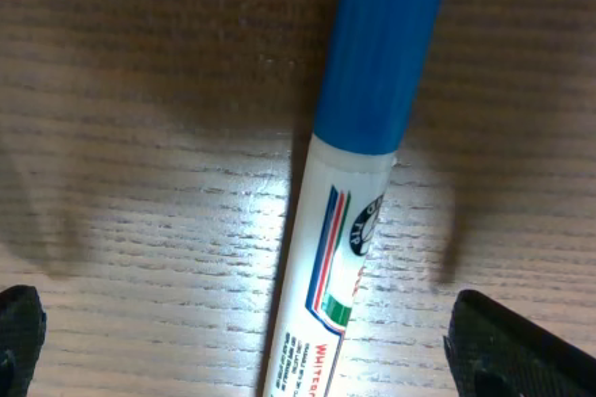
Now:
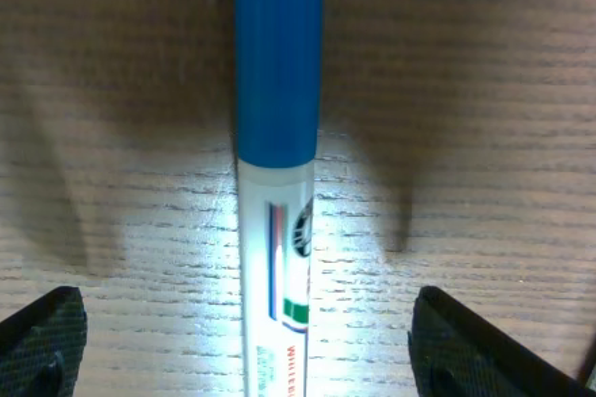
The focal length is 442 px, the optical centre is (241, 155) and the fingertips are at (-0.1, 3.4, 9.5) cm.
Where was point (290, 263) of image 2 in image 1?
[342, 259]
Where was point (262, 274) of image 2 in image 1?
[308, 264]
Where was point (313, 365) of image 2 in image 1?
[343, 366]
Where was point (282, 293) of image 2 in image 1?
[326, 288]
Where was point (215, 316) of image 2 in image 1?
[241, 309]
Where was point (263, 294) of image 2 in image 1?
[304, 286]
